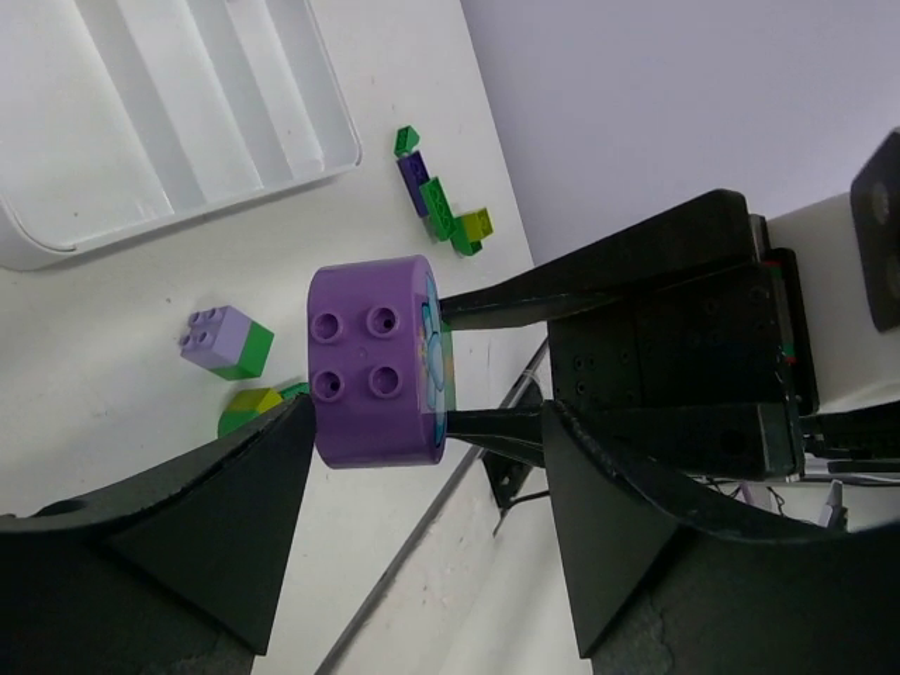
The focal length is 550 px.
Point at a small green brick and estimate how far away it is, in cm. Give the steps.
Position in the image: (445, 224)
Edges: (427, 181), (450, 238)
Span in pixels = sqrt((450 - 427)^2 + (238 - 181)^2) = 61 px
True span: about 6.7 cm
Depth = focal length * true span / span in pixels = 550 * 6.7 / 61 = 60.4 cm
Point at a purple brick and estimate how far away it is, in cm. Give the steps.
Position in the image: (214, 343)
Edges: (203, 366), (226, 305)
Span in pixels = sqrt((226 - 203)^2 + (366 - 305)^2) = 65 px
True span: about 4.0 cm
Depth = focal length * true span / span in pixels = 550 * 4.0 / 65 = 33.8 cm
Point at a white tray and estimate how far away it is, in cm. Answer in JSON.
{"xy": [155, 113], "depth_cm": 32.7}
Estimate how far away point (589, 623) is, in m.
0.099
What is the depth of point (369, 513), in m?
0.465
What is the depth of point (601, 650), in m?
0.092
